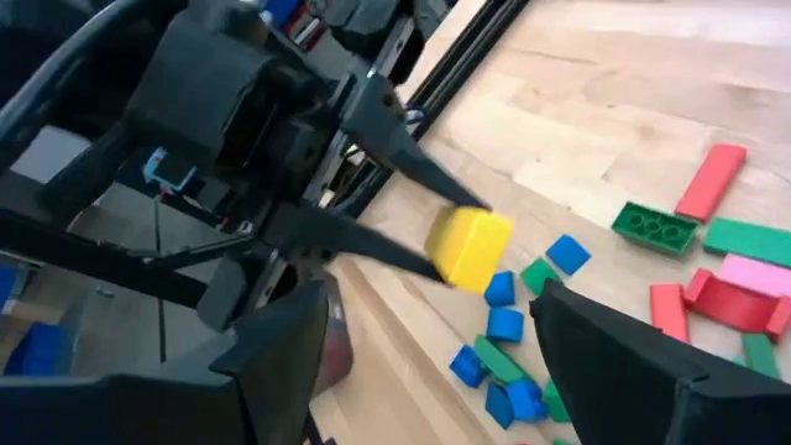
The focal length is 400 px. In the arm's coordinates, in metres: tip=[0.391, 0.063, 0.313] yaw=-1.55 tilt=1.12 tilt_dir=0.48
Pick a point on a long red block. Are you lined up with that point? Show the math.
Long red block: pixel (723, 161)
Going straight down, the gripper lands at: (688, 418)
Offset right in the image ≈ 0.098 m
Offset up in the image ≈ 0.202 m
Image right, in the arm's axes = (cos(yaw), sin(yaw)) = (cos(-1.55), sin(-1.55)) = (0.021, -1.000)
Image up, in the arm's axes = (-sin(yaw), cos(yaw)) = (1.000, 0.021)
Move = offset right × image right + offset up × image up = 0.098 × (0.021, -1.000) + 0.202 × (1.000, 0.021) = (0.204, -0.094) m
Target = tip + move = (0.391, 0.063) + (0.204, -0.094) = (0.595, -0.031) m
Distance to move = √(0.204² + (-0.094)²) = 0.225 m
Lined up (within 0.02 m)? 0.225 ≥ 0.02, so no
